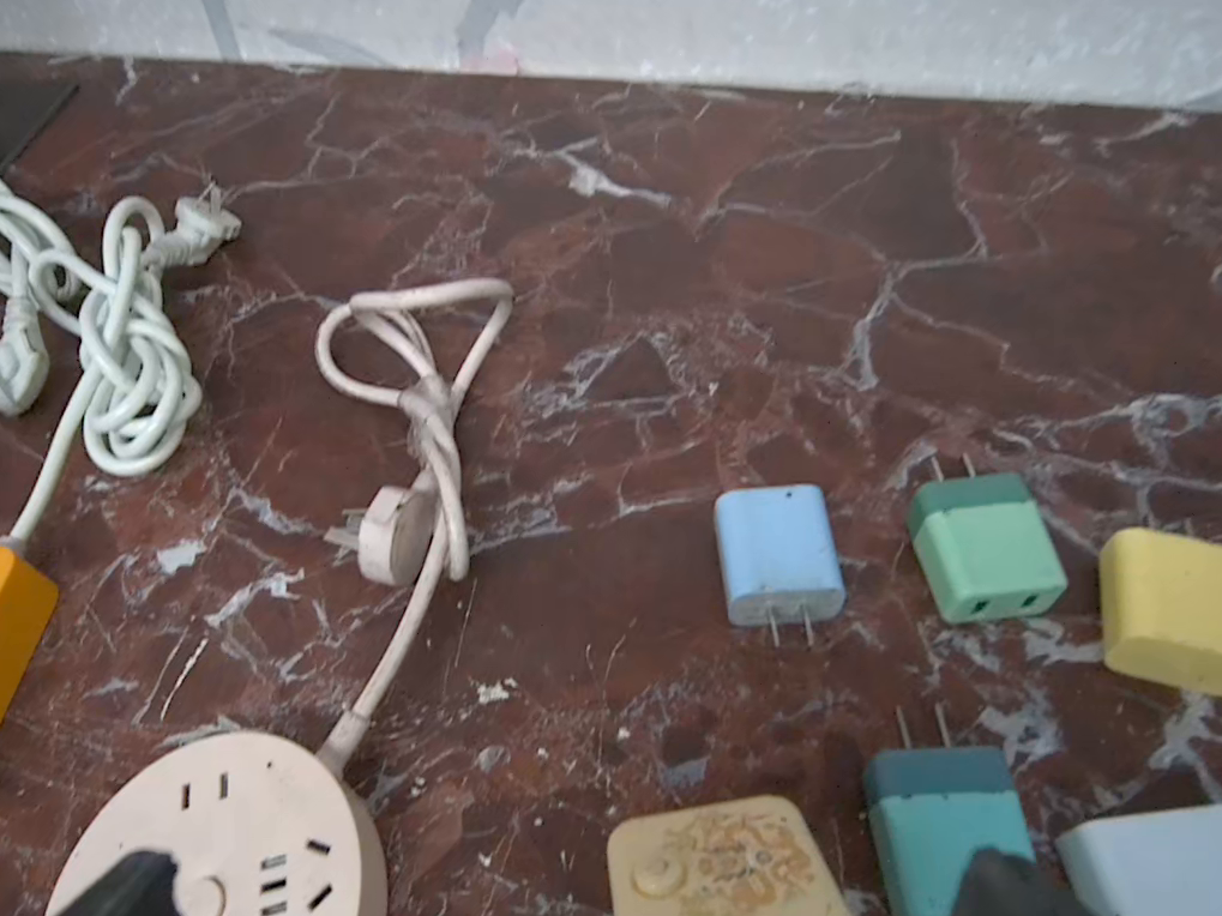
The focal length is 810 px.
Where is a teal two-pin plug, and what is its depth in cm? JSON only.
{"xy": [943, 801], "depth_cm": 24.9}
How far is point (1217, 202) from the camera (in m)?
0.422
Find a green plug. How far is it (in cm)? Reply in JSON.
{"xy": [974, 522], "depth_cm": 30.3}
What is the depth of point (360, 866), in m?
0.252
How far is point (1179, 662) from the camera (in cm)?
27.7
